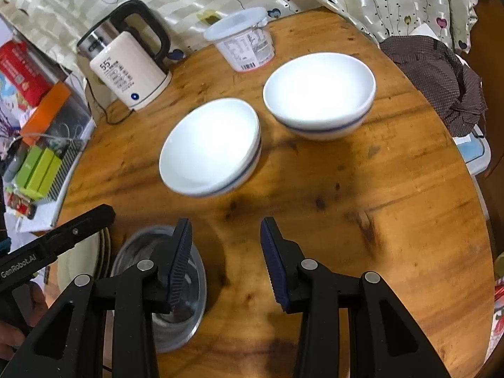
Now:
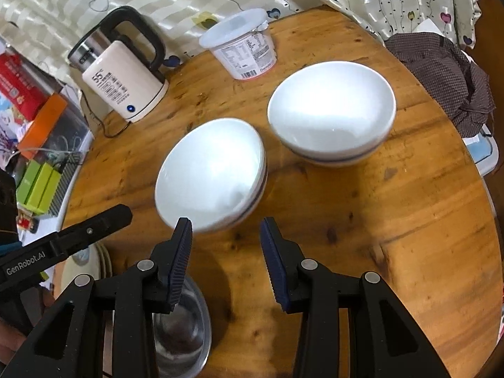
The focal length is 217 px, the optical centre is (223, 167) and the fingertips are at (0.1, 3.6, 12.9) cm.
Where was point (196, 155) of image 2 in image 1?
[197, 132]
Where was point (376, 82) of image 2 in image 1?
[360, 69]
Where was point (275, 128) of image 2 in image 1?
[269, 106]
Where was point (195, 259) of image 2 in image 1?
[193, 229]
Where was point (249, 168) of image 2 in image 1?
[245, 139]
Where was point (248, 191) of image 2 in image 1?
[242, 161]
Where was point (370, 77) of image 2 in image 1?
[356, 65]
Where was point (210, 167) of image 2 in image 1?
[209, 142]
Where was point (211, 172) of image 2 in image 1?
[209, 146]
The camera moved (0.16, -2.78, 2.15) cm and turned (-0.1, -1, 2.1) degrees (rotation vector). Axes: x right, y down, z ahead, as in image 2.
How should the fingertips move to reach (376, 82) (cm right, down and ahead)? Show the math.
Match in image 1: (360, 69)
Lens distortion: too large to triangulate
Estimated depth ≈ 14.2 cm
Right of the camera ≈ 13.2 cm
Down from the camera ≈ -7.3 cm
Offset = (right, down, depth) - fingertips = (13.2, -7.3, 14.2) - (0.1, 3.6, 12.9) = (13.1, -10.9, 1.3) cm
Would the fingertips close on that exact spot? no
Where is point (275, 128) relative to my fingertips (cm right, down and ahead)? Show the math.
Match in image 1: (269, 106)
Lens distortion: too large to triangulate
Estimated depth ≈ 16.8 cm
Right of the camera = (x - centre x) · depth / focal length = (275 - 223) · 16.8 / 217 = 4.0 cm
Down from the camera = (y - centre y) · depth / focal length = (128 - 167) · 16.8 / 217 = -3.0 cm
Offset = (right, down, depth) - fingertips = (4.0, -3.0, 16.8) - (0.1, 3.6, 12.9) = (3.9, -6.6, 3.9) cm
Would the fingertips close on that exact spot? no
